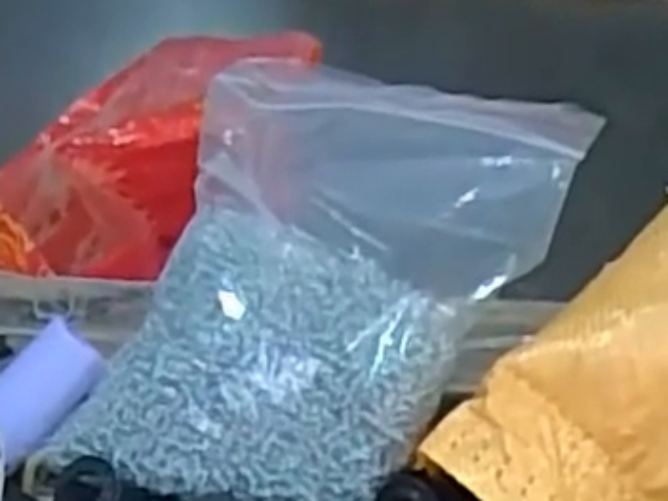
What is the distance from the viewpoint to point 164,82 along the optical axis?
878 millimetres

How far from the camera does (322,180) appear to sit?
478 millimetres

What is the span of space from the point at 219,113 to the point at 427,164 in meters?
0.10

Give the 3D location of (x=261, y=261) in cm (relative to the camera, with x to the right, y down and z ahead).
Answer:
(-2.8, 0.4, 45.5)

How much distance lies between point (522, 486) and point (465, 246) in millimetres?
104

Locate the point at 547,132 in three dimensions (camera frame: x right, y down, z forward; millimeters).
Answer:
(83, -47, 492)

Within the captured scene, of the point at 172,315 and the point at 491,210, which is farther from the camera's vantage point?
the point at 491,210

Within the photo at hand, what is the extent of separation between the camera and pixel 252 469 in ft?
1.43

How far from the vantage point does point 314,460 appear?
0.44m

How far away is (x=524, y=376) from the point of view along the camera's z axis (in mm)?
449

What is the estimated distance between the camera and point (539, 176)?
0.51 m

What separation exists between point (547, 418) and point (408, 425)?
49 mm

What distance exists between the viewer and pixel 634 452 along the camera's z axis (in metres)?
0.45

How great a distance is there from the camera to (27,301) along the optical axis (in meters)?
0.52

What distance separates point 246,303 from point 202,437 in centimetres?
5.2

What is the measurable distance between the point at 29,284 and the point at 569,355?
23.5cm

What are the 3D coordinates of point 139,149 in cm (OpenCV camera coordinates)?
(-13.6, -7.1, 82.0)

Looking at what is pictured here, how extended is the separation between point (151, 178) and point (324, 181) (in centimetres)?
37.9

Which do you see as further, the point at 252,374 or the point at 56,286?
the point at 56,286

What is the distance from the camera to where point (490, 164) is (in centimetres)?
49.6
